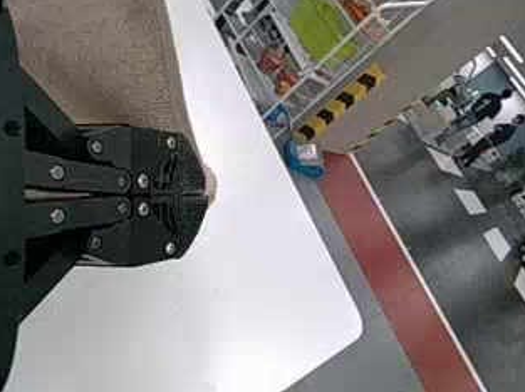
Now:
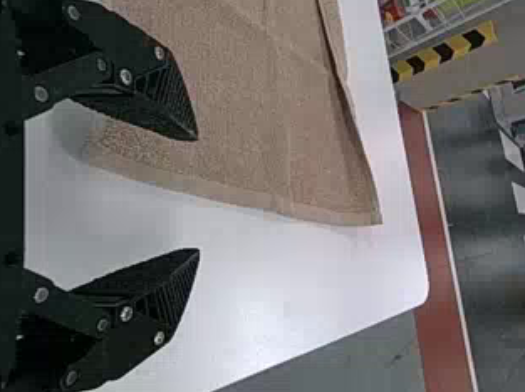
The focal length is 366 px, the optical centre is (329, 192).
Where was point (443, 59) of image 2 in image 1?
[348, 104]
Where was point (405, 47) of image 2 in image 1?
[308, 105]
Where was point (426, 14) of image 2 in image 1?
[317, 73]
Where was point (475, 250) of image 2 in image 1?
[441, 263]
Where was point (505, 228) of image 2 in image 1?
[463, 233]
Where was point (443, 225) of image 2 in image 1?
[403, 250]
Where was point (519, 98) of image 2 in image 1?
[434, 114]
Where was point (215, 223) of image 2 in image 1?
[115, 338]
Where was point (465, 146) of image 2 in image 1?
[400, 171]
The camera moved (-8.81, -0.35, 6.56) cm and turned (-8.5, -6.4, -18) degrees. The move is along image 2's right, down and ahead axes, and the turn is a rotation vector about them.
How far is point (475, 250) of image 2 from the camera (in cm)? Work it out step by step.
Match in image 1: (441, 263)
Lens distortion: small
Corrected for the turn = (441, 263) rotated by (8.5, 6.4, 18) degrees = (464, 248)
Parallax in x = 464 - 475 = -11 px
Pixels from centre = 464 - 329 = 135 px
Depth = (focal length * move right - pixels from centre * move ahead) / parallax = (366 * (-8.81) - 135 * 6.56) / (-11) = (-3224.46 - 885.6) / (-11) = -4110.06 / (-11) = 373.6 cm
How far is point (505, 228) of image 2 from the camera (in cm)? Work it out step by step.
Match in image 1: (463, 233)
Lens distortion: small
Corrected for the turn = (463, 233) rotated by (8.5, 6.4, 18) degrees = (497, 227)
Parallax in x = 497 - 505 = -8 px, too small to triangulate
Estimated depth: about 502.8 cm
